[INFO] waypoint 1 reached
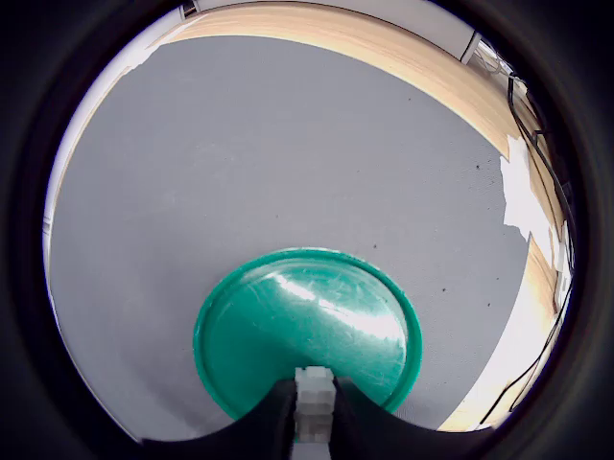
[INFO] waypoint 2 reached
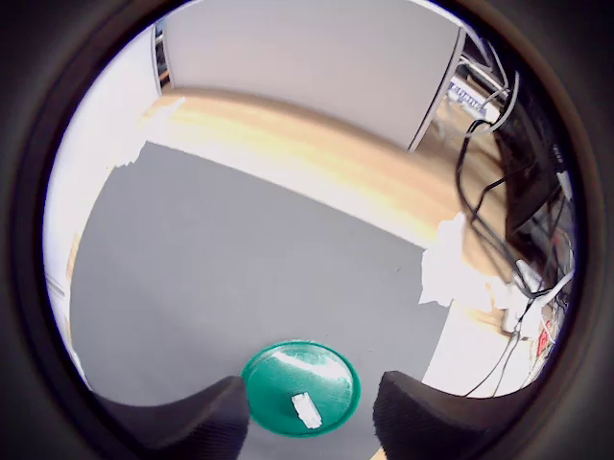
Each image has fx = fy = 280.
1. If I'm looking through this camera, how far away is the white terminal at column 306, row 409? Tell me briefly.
About 14.3 centimetres.
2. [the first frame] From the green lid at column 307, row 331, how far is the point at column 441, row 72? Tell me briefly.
~17.3 centimetres
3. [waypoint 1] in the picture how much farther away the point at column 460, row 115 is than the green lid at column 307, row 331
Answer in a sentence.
The point at column 460, row 115 is 2.1 centimetres farther back.
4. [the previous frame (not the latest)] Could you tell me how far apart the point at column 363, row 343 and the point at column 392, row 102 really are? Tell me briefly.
Roughly 10.9 centimetres.
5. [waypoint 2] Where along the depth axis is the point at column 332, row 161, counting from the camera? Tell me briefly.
Roughly 23.1 centimetres from the viewpoint.
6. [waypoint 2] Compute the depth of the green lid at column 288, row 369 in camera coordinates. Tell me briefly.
16.7 centimetres, roughly.
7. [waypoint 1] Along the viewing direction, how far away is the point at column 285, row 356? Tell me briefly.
Roughly 8.8 centimetres from the viewpoint.
